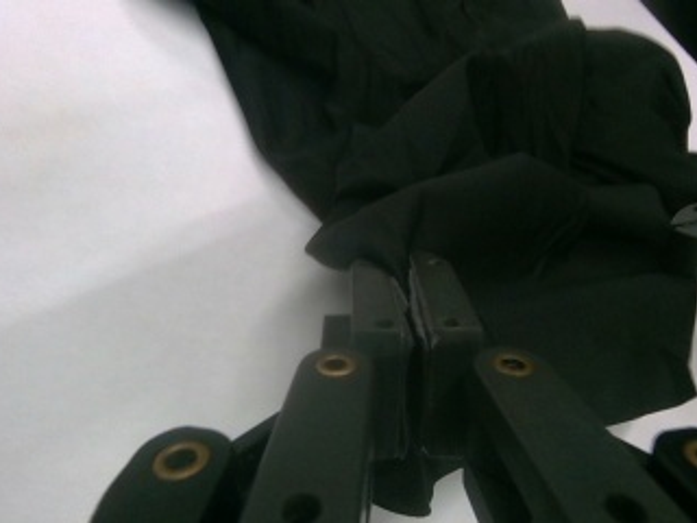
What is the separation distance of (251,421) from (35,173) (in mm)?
98

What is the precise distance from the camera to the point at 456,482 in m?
0.154

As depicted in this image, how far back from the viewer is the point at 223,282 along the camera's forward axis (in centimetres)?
15.0

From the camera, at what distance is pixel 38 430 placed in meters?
0.113

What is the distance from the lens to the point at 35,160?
14.3cm

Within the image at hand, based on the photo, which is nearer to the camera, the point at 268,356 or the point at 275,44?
the point at 268,356

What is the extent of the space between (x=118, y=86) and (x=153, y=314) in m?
0.088

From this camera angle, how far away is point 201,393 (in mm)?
133

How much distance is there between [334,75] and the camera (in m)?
0.209

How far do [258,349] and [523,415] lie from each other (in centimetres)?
10.0

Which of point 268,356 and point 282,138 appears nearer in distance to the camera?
point 268,356

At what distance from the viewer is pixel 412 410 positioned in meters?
0.084

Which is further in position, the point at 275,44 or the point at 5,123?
the point at 275,44

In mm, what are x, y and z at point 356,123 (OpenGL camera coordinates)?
(3, 58, -199)

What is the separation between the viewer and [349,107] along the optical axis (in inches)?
7.99

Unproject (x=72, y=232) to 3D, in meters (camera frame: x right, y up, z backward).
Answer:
(-0.081, 0.009, -0.138)

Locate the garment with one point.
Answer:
(499,164)

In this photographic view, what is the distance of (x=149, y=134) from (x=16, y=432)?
0.329 ft
